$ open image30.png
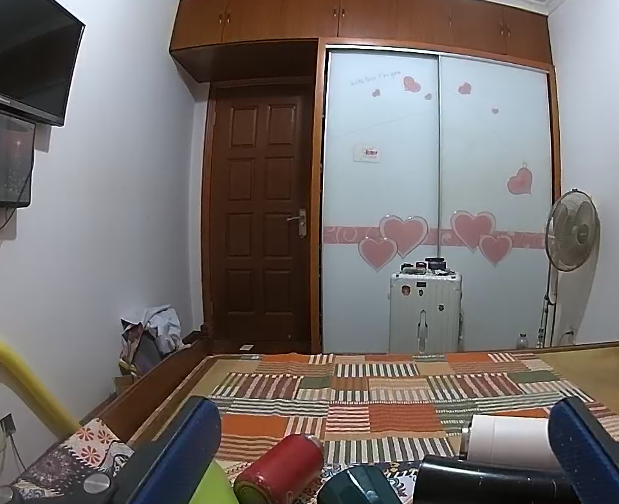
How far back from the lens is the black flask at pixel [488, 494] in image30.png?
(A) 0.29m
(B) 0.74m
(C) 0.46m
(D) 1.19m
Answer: A
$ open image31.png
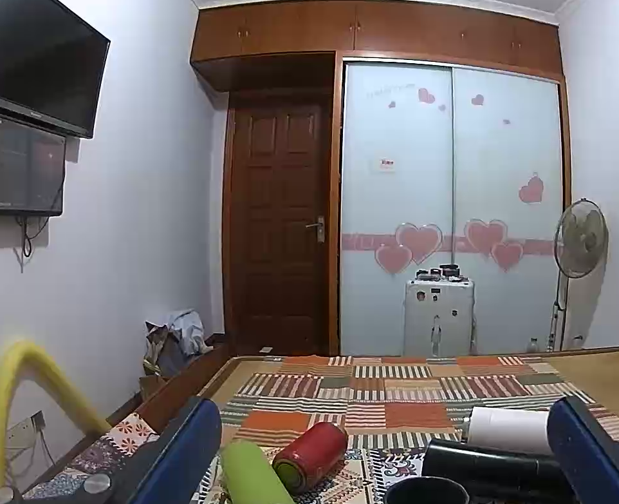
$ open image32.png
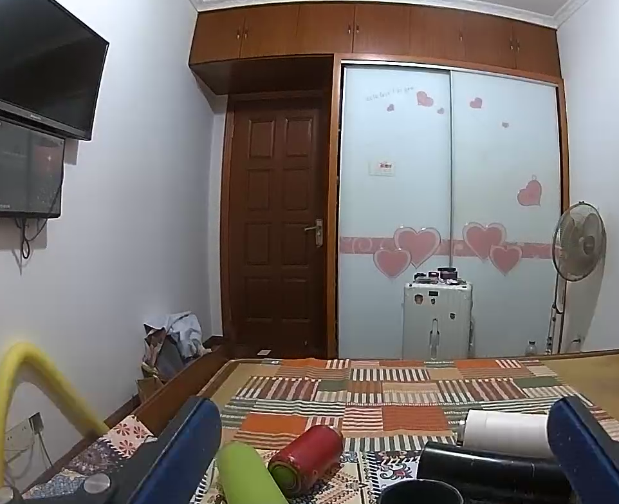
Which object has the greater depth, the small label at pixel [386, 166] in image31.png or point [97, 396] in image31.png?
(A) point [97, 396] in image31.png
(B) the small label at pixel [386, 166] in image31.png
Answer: B
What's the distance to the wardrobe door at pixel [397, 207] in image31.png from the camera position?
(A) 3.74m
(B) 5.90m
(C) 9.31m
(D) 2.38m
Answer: D
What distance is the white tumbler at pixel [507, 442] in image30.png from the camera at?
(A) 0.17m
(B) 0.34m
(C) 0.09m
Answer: B
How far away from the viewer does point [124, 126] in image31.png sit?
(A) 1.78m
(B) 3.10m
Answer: A
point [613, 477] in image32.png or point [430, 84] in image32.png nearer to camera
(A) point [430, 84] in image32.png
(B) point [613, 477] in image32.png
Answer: B
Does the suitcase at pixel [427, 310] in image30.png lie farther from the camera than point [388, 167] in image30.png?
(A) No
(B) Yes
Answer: A
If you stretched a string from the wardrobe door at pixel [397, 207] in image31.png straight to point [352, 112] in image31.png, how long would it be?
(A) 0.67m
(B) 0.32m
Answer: A
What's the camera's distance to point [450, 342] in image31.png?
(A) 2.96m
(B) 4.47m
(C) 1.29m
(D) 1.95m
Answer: D
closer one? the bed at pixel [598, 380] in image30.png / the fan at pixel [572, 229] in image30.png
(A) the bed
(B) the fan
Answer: A
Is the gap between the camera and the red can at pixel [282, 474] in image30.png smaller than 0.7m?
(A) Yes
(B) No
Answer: A
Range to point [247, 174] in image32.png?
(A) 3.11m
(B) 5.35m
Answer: A
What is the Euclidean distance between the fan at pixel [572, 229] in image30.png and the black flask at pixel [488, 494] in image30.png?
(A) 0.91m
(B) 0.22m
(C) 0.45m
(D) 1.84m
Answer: D
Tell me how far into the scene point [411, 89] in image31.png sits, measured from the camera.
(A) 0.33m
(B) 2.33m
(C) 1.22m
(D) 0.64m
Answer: B
